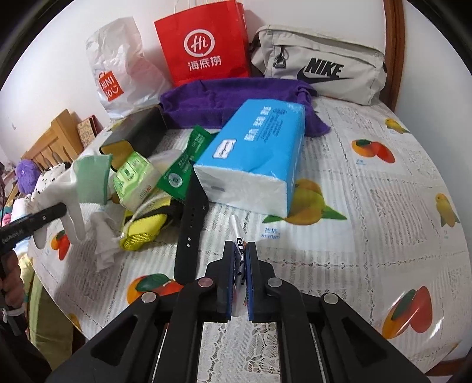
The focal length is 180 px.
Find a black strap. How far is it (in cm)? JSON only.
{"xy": [197, 206], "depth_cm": 18.3}
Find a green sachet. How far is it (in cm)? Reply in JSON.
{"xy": [174, 181], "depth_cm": 18.6}
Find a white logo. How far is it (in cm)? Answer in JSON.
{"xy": [223, 149], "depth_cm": 16.5}
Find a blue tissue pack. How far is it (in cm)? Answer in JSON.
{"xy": [246, 169], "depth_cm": 14.8}
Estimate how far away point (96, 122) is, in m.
0.65
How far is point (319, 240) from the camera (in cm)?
15.7
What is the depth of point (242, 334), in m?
0.12
